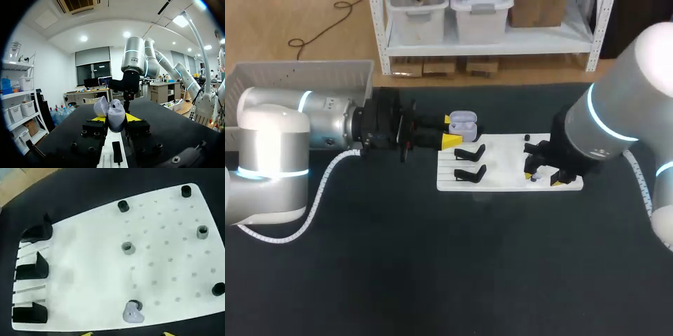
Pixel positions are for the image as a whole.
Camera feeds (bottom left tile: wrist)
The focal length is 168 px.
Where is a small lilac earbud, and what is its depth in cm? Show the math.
Pixel: (131, 313)
Edge pixels: (133, 300), (133, 323)
Size in the image = 323 - 300 = 23 px
Actual size ≈ 1.9 cm
Depth = focal length · actual size / size in the image = 168 · 1.9 / 23 = 13.9 cm
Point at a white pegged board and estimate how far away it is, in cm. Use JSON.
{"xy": [160, 249], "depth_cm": 17.1}
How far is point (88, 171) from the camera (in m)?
0.259
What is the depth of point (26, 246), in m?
0.234
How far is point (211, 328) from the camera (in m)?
0.140
